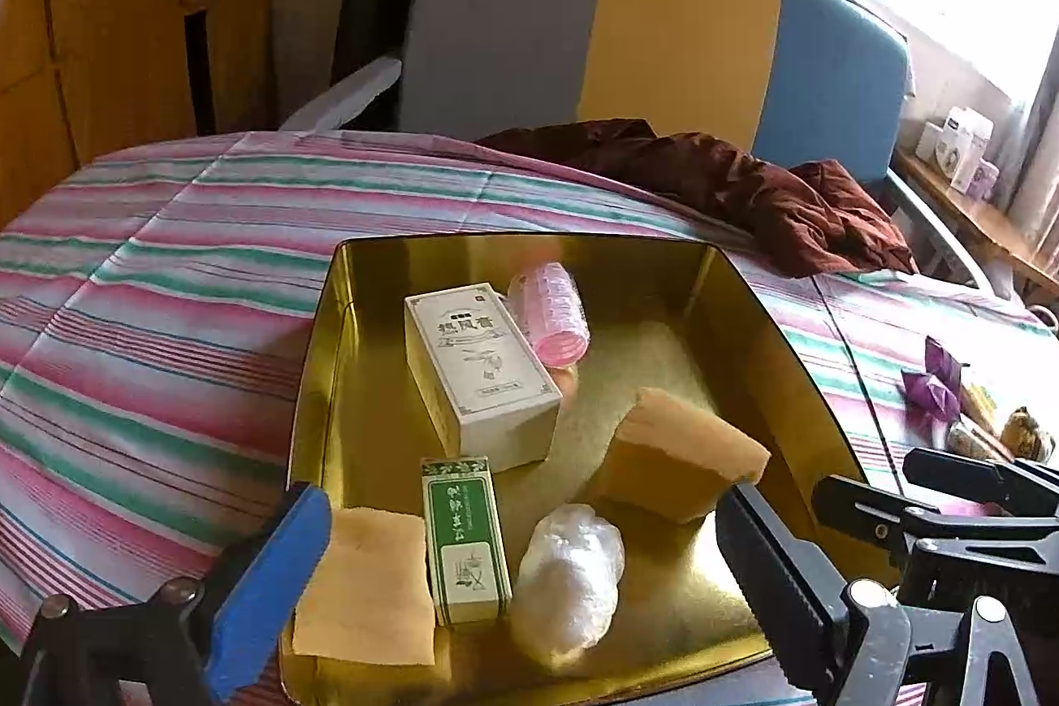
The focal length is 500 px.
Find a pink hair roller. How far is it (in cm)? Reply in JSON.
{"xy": [552, 310], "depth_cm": 30.5}
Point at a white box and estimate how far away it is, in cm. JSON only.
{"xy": [479, 372], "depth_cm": 23.5}
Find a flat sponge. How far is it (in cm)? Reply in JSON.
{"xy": [365, 587], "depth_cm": 16.8}
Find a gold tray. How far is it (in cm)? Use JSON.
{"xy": [313, 391], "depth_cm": 23.4}
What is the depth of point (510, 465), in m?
0.250
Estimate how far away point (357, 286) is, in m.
0.326
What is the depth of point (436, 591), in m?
0.174
